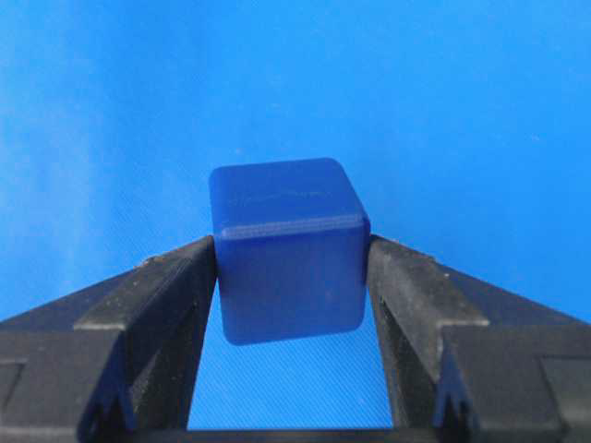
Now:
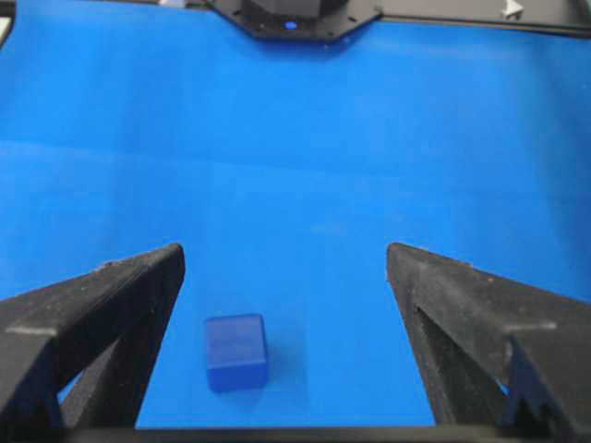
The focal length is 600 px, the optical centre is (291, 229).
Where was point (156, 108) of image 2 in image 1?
out of view
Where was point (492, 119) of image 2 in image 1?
out of view
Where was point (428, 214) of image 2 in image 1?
out of view
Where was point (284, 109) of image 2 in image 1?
out of view
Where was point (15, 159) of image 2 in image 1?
out of view
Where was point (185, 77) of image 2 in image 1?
out of view
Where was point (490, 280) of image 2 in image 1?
on the gripper
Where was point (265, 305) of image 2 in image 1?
[365, 160]
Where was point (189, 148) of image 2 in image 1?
out of view
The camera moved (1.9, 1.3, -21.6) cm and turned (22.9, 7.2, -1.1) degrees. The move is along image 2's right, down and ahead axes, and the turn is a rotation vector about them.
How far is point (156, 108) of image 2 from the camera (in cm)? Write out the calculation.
Match in image 1: out of view, so can't triangulate
Depth ≈ 57.9 cm
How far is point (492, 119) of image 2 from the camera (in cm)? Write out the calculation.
Match in image 1: out of view, so can't triangulate
Depth ≈ 60.1 cm
